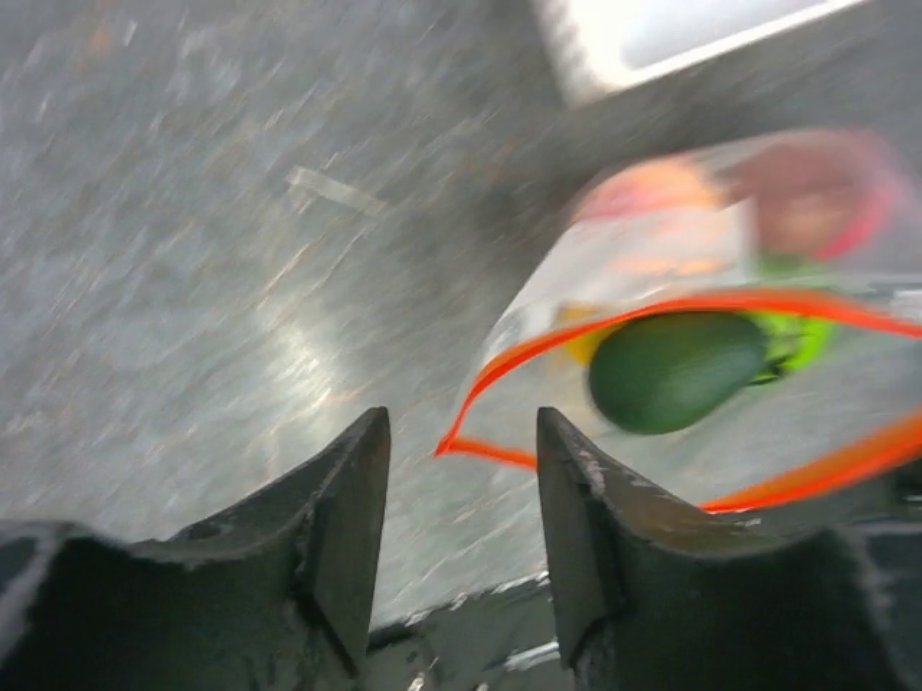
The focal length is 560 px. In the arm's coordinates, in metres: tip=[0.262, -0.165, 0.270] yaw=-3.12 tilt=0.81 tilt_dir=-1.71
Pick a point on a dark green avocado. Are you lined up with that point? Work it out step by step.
Dark green avocado: at (667, 367)
Spot straight below the gripper: (405, 342)
Gap right in the picture ≈ 0.114 m
Gap up in the picture ≈ -0.002 m
Picture right, in the arm's axes = (cos(yaw), sin(yaw)) = (cos(-3.12), sin(-3.12)) = (-1.000, -0.022)
Picture up, in the arm's axes = (-sin(yaw), cos(yaw)) = (0.022, -1.000)
Move = gap right * picture right + gap up * picture up = 0.114 * (-1.000, -0.022) + (-0.002) * (0.022, -1.000) = (-0.114, -0.001) m
Goal = tip + move = (0.262, -0.165) + (-0.114, -0.001) = (0.148, -0.166) m
Length of the move = sqrt((-0.114)^2 + (-0.001)^2) = 0.114 m
Lined up (within 0.02 m)? 0.114 >= 0.02, so no
